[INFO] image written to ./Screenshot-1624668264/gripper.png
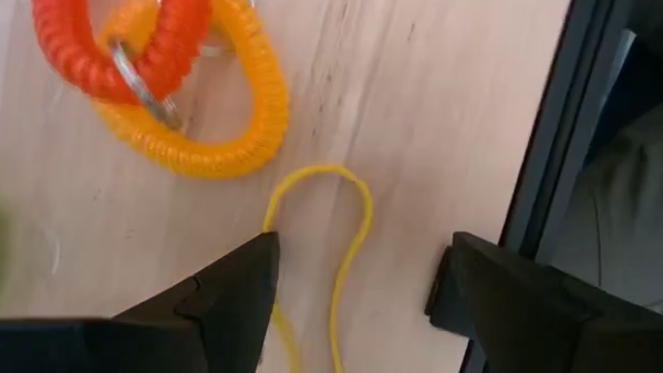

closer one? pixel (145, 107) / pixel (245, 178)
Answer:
Pixel (145, 107)
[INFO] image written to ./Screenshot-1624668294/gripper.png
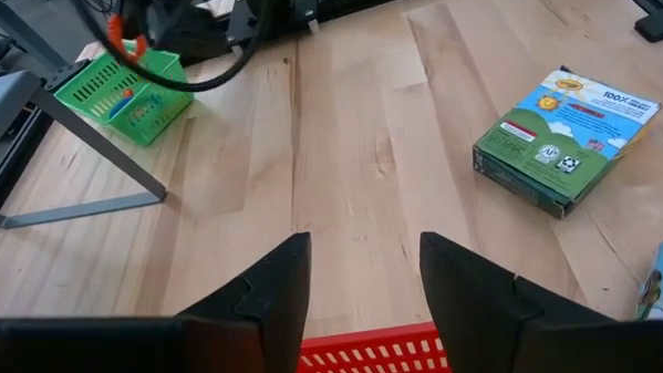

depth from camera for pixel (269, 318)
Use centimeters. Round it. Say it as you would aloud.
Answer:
Six centimetres
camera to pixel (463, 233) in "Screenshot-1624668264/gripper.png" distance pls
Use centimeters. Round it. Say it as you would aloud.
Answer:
Ten centimetres
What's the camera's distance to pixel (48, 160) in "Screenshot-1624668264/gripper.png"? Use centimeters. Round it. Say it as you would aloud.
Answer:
Nine centimetres
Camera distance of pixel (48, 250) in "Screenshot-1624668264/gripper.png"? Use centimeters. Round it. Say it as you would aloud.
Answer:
Ten centimetres
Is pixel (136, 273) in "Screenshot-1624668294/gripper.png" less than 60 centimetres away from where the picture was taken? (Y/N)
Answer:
Y
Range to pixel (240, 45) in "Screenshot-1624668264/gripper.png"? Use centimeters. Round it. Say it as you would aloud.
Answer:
Nine centimetres
